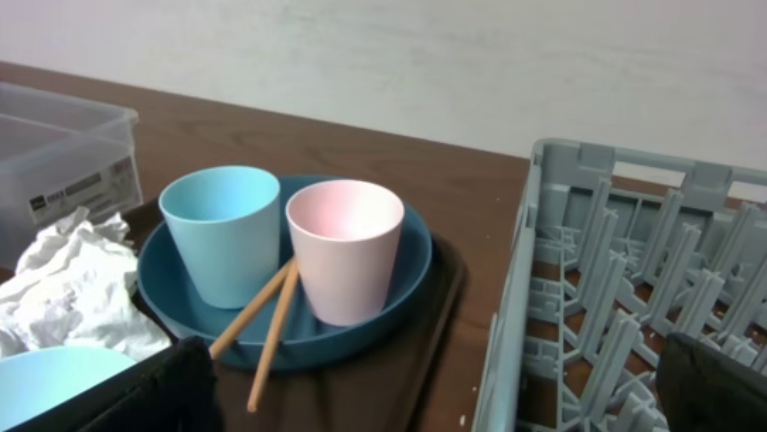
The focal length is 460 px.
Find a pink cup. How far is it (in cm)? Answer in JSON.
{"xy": [345, 211], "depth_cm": 32.7}
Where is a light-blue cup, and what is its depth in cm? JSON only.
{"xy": [220, 204], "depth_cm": 33.2}
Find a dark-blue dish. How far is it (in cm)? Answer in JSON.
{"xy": [317, 343], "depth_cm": 26.6}
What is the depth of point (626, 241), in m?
0.405
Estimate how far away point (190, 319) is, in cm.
30.5
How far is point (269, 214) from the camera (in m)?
0.298
